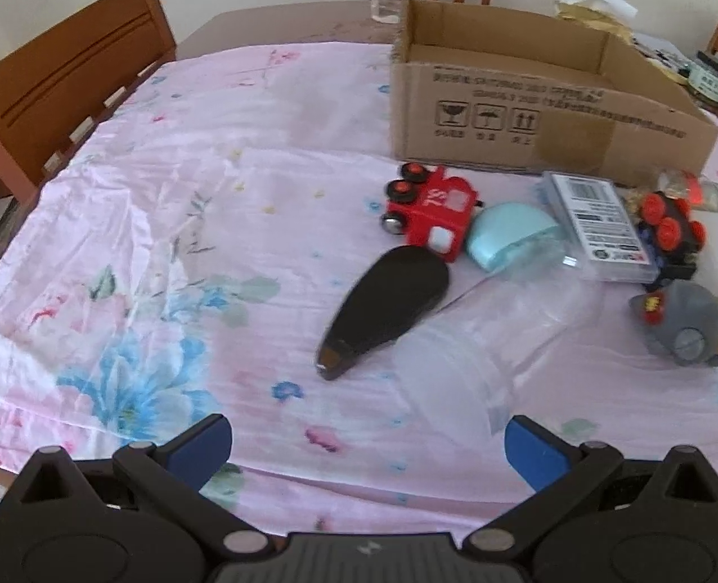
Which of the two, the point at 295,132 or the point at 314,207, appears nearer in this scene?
the point at 314,207

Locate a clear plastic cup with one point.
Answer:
(480, 357)

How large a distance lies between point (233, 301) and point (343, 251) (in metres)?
0.066

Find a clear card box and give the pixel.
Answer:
[598, 225]

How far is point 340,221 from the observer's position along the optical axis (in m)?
0.249

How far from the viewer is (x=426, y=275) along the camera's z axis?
205 millimetres

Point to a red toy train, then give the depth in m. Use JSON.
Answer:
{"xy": [432, 211], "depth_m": 0.212}

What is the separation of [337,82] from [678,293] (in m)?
0.339

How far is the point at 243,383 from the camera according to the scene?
0.183m

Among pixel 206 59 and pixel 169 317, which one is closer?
pixel 169 317

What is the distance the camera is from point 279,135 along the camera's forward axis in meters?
0.306

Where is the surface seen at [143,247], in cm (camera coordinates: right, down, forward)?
(-13.4, -2.9, 23.6)

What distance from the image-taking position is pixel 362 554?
0.178ft

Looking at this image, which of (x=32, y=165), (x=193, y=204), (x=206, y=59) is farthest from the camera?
(x=206, y=59)

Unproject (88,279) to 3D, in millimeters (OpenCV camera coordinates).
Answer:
(-172, -10, 226)

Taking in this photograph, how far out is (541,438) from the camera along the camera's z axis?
0.357 feet

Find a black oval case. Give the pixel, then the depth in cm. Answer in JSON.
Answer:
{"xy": [385, 310], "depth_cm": 19.0}

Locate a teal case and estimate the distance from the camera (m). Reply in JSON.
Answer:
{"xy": [512, 237], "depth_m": 0.209}

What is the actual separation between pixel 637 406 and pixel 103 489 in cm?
22.0

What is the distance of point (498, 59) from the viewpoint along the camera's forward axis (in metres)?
0.403

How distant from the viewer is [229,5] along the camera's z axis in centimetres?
112.6
